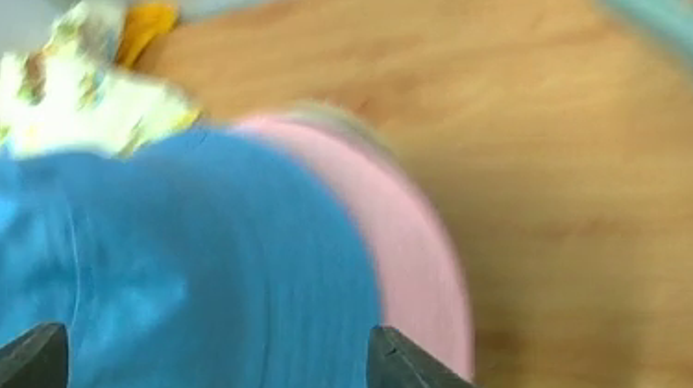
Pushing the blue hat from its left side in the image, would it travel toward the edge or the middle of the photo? The middle.
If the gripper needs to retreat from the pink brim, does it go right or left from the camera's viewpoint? Left.
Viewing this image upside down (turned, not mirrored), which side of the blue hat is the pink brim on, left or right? Left.
